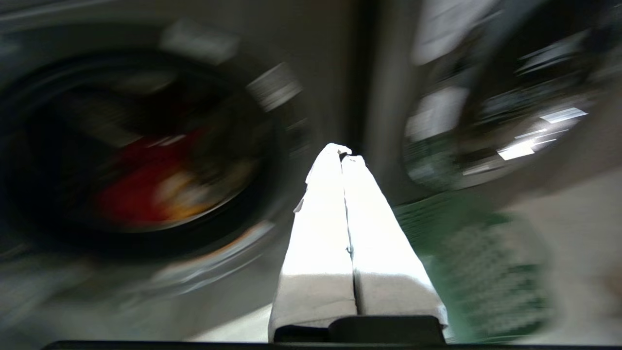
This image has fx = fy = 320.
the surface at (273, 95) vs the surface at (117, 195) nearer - The surface at (273, 95)
